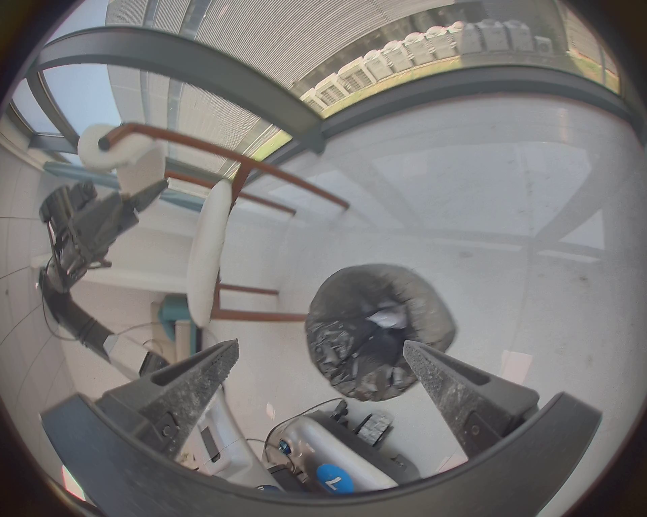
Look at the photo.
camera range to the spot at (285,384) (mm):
752
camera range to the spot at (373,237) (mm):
551
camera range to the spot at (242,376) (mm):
1117
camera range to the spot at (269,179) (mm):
1200
